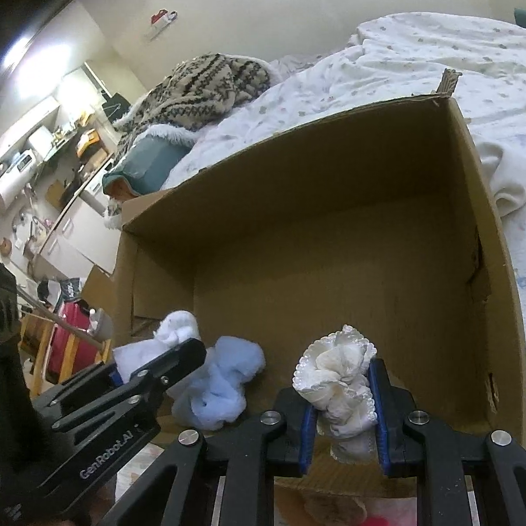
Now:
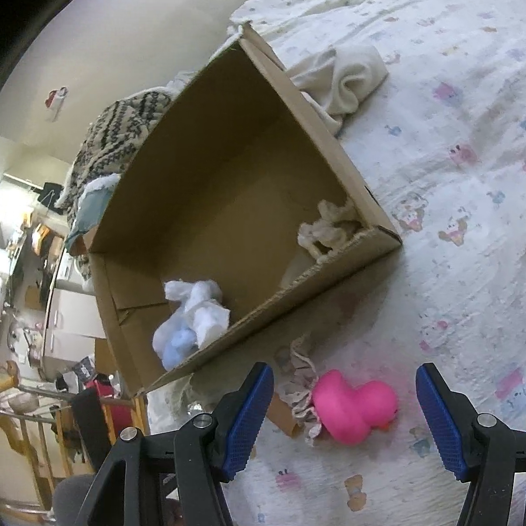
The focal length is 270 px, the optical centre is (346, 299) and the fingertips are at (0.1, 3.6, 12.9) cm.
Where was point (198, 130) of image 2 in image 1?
[327, 164]
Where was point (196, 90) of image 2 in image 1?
[361, 121]
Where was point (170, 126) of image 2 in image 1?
[299, 141]
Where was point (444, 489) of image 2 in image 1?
out of view
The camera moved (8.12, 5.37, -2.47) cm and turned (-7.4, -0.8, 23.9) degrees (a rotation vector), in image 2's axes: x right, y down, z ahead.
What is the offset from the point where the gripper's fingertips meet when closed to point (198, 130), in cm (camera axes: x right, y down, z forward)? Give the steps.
In image 1: (327, 164)
Lens distortion: too large to triangulate
Depth by eye ≈ 17.6 cm
Right of the camera ≈ -13.1 cm
Down from the camera ≈ -14.9 cm
Offset = (right, down, depth) − fingertips = (-13.1, -14.9, 17.6) − (0.1, 3.6, 12.9) = (-13.2, -18.5, 4.7) cm
If I closed now, would that point be between the fingertips? no
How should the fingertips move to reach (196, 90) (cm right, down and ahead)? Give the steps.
In image 1: (361, 121)
Lens distortion: too large to triangulate
Depth by eye ≈ 13.5 cm
Right of the camera ≈ -11.5 cm
Down from the camera ≈ -16.0 cm
Offset = (right, down, depth) − fingertips = (-11.5, -16.0, 13.5) − (0.1, 3.6, 12.9) = (-11.6, -19.6, 0.6) cm
If I closed now, would that point be between the fingertips? no
